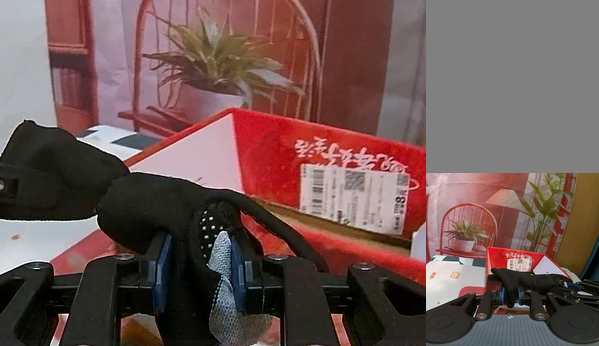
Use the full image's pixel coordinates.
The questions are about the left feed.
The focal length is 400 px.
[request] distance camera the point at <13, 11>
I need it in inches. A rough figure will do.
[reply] about 40 inches
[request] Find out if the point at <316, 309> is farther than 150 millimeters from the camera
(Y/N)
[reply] N
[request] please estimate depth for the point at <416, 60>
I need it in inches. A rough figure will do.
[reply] about 21 inches
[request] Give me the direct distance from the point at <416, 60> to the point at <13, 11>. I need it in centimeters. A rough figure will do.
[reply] about 109 centimeters
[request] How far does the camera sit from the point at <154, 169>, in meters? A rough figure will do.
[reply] about 0.36 meters
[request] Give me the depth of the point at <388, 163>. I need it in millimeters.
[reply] about 410 millimeters
